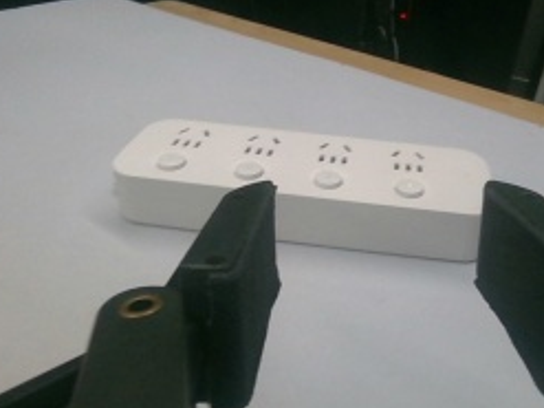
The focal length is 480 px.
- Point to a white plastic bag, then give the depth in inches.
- Can't see any white plastic bag
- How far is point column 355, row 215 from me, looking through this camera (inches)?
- 9.2 in
